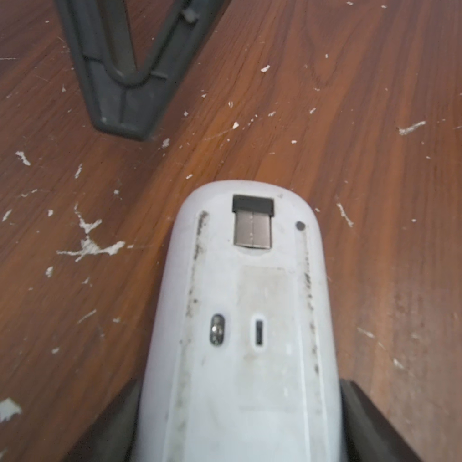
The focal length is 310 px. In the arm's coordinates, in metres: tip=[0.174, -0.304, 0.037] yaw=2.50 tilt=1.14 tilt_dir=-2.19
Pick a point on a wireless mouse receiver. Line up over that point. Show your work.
Wireless mouse receiver: pixel (254, 220)
Spot straight below the gripper: (238, 383)
Gap right in the picture: about 0.007 m
Gap up in the picture: about 0.049 m
Picture right, in the arm's axes = (cos(yaw), sin(yaw)) = (cos(2.50), sin(2.50)) = (-0.801, 0.598)
Picture up, in the arm's axes = (-sin(yaw), cos(yaw)) = (-0.598, -0.801)
Move = gap right * picture right + gap up * picture up = 0.007 * (-0.801, 0.598) + 0.049 * (-0.598, -0.801) = (-0.035, -0.035) m
Target = tip + move = (0.174, -0.304) + (-0.035, -0.035) = (0.139, -0.339) m
Distance to move = sqrt((-0.035)^2 + (-0.035)^2) = 0.049 m
Lined up before moving (within 0.02 m)? 0.049 >= 0.02, so no
